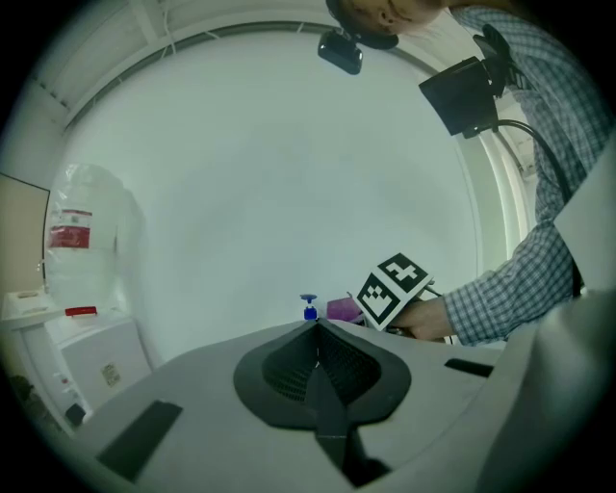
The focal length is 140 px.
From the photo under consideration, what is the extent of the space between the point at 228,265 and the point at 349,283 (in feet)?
1.076

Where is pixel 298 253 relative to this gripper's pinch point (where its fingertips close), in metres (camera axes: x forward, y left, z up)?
(0.262, 0.039, 0.032)

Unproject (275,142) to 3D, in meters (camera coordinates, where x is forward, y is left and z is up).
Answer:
(0.384, 0.107, 0.318)

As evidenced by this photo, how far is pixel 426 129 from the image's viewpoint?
492mm

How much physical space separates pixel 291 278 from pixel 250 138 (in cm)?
44.4

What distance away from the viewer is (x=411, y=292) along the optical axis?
0.146m

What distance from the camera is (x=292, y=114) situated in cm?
39.9

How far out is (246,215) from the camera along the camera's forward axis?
1.184ft

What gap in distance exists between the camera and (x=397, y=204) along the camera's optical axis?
1.395ft

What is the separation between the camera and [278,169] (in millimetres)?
380

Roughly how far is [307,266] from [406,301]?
260 mm

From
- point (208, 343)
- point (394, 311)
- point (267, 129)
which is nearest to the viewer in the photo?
point (394, 311)

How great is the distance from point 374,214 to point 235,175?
422mm

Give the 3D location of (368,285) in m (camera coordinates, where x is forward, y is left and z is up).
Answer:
(0.183, -0.076, -0.053)

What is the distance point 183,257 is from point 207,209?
0.499ft

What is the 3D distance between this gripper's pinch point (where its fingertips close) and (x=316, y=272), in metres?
0.266

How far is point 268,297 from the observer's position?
35.5cm

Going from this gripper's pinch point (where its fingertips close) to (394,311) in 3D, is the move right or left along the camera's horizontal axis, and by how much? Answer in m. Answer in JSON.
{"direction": "right", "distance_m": 0.092}

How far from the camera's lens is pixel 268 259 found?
0.361m

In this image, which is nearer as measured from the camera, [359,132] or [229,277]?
[229,277]

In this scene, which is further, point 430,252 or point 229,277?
point 430,252

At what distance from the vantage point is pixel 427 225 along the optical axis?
0.439m

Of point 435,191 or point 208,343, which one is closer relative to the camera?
point 208,343

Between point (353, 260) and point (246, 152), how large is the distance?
446 mm

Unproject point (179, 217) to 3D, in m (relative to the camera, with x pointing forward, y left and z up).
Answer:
(0.333, 0.381, 0.083)

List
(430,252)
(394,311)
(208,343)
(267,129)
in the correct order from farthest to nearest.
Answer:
(430,252) > (267,129) > (208,343) > (394,311)

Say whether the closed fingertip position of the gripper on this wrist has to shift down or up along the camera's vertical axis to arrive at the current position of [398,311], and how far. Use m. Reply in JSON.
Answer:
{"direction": "down", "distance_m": 0.024}
